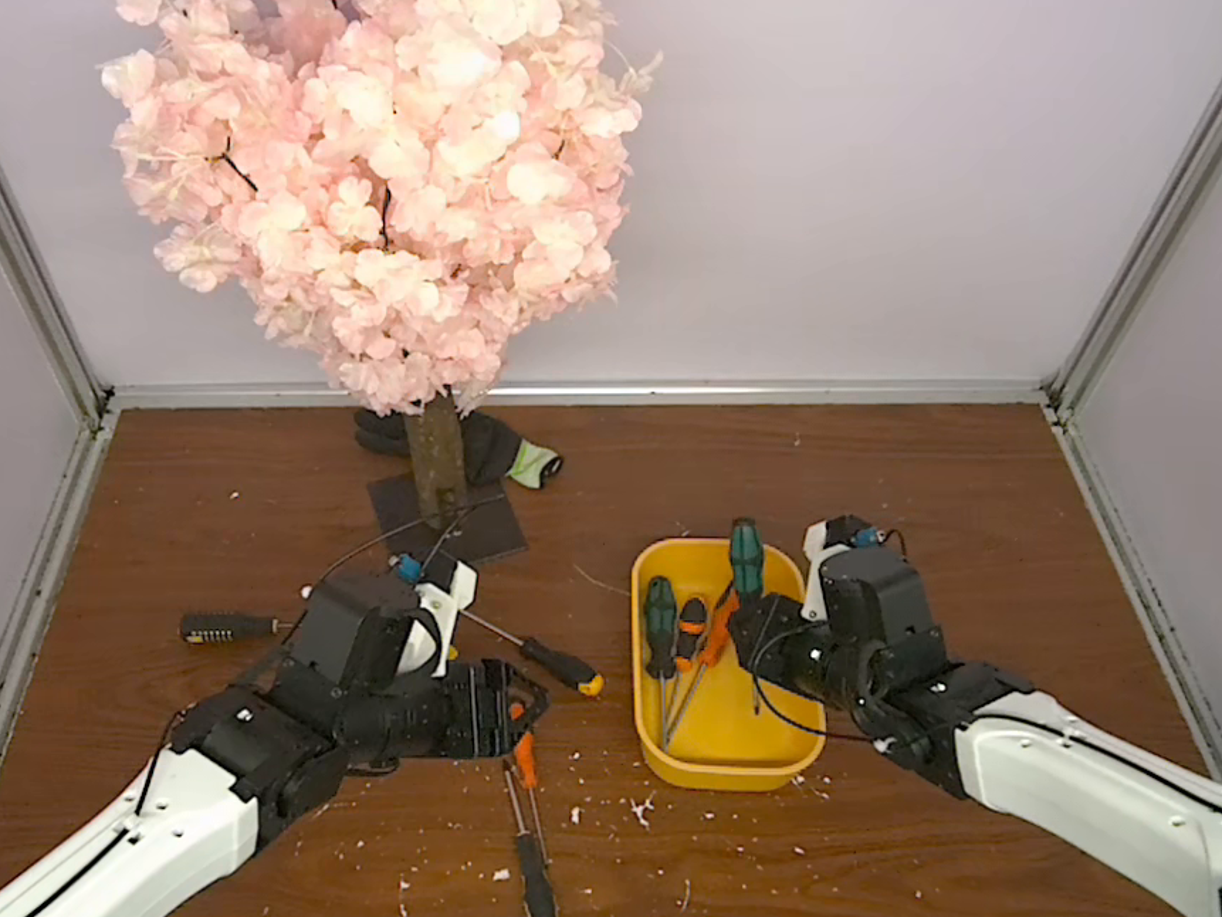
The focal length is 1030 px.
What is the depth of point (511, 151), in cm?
62.7
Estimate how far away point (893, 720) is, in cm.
65.5
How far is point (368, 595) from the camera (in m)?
0.635
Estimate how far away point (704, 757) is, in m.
0.930
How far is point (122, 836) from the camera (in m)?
0.508
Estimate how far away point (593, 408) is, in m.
1.218
